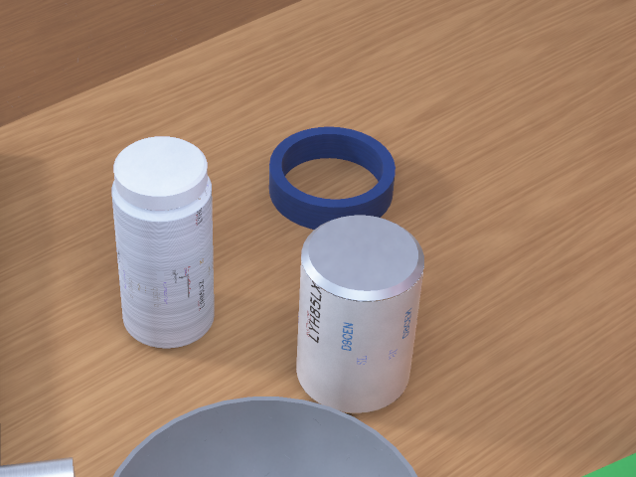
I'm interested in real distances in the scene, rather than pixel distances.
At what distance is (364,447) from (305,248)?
123 mm

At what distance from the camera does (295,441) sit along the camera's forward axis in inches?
30.65

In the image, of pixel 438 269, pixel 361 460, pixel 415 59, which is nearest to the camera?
pixel 361 460

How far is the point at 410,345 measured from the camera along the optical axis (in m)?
0.810

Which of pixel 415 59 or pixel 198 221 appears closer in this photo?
pixel 198 221

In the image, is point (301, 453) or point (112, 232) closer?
point (301, 453)

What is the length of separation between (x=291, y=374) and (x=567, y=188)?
0.940 feet

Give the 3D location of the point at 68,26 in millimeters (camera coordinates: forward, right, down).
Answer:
(2611, -501, -425)

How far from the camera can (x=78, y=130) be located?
1028mm

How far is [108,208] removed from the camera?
96.3cm

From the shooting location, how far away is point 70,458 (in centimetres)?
76.4

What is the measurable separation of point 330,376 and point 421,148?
28.3 cm

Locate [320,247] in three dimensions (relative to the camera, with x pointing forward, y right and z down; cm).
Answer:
(78.0, 0.1, 0.6)

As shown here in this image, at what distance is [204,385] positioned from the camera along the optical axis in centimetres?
84.1

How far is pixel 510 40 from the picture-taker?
114.5 centimetres

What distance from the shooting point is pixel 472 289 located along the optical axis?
915 millimetres

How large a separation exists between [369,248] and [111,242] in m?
0.236
